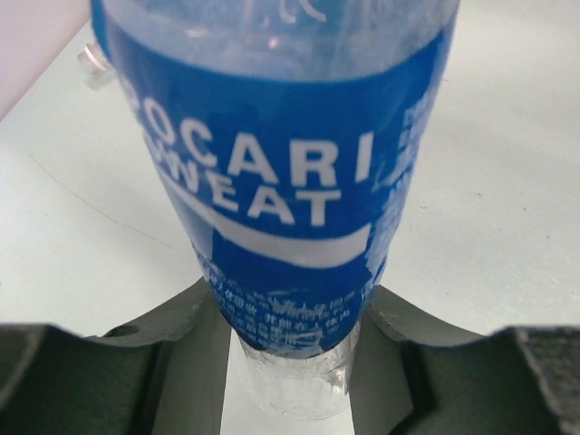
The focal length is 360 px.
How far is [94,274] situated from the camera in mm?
357

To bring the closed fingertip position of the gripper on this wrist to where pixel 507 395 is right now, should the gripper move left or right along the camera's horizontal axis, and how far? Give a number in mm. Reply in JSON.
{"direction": "right", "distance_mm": 26}

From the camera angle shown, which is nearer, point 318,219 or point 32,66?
point 318,219

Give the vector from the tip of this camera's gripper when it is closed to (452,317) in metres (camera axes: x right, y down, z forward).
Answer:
(0.119, 0.054, 0.110)

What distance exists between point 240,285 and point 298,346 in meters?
0.02

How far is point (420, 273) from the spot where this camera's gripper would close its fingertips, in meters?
0.16

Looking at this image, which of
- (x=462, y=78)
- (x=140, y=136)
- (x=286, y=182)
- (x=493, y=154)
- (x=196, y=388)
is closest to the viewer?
(x=286, y=182)

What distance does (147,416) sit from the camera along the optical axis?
0.06 meters

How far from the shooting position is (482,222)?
0.28 meters

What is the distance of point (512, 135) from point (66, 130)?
49.2cm

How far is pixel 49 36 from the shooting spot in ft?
1.59

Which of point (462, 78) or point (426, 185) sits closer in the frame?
point (426, 185)

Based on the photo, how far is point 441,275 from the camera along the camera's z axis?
0.887ft

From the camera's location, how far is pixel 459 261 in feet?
0.89

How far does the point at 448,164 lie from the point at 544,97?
3.84 inches

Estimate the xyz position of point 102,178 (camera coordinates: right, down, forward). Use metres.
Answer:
(-0.215, -0.048, 0.397)

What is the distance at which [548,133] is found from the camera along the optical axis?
28.3cm

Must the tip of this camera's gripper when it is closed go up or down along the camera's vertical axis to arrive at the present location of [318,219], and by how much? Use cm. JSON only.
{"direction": "up", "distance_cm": 1.8}

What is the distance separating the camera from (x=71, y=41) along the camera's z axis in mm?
499

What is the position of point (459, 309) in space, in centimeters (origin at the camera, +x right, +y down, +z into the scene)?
(12.3, 6.6, 25.9)

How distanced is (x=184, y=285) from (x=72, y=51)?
0.40 meters

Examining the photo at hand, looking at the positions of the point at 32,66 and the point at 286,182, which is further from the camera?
the point at 32,66

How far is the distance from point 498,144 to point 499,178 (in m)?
0.03

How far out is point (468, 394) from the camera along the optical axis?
4.8 cm

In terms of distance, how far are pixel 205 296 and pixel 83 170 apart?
387mm

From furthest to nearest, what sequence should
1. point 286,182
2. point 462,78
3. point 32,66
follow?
point 32,66 → point 462,78 → point 286,182

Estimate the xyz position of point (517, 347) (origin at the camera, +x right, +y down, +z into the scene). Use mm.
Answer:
(24, 14, 38)
